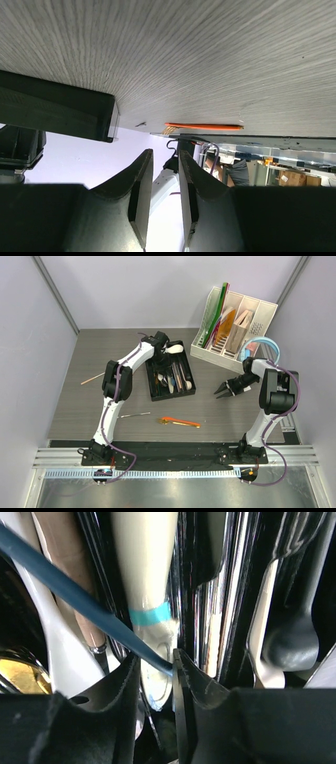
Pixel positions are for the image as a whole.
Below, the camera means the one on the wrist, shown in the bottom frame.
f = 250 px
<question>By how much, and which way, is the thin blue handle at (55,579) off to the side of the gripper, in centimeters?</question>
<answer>About 3.1 centimeters left.</answer>
